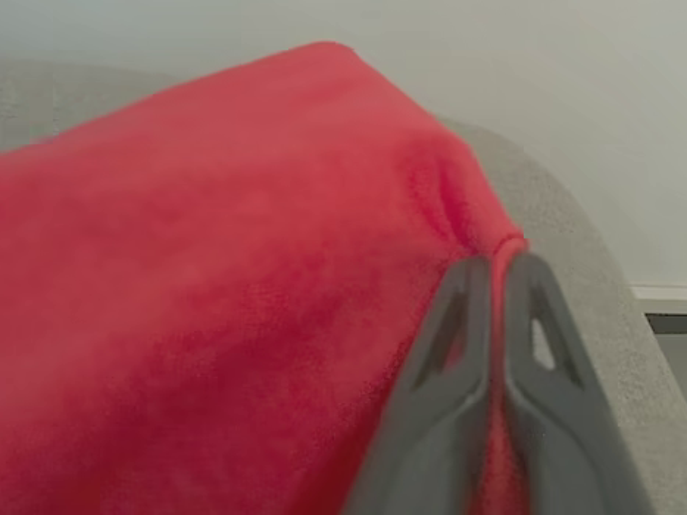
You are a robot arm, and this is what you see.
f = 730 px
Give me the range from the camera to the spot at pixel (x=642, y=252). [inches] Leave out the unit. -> 18.8
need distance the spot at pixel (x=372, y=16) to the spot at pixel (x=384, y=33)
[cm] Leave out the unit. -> 1.0
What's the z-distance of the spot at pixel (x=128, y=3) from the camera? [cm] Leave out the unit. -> 35.1
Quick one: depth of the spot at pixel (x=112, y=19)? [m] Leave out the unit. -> 0.357
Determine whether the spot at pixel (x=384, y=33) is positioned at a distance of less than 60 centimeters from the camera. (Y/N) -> Y
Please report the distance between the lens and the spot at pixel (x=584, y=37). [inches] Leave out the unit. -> 14.2
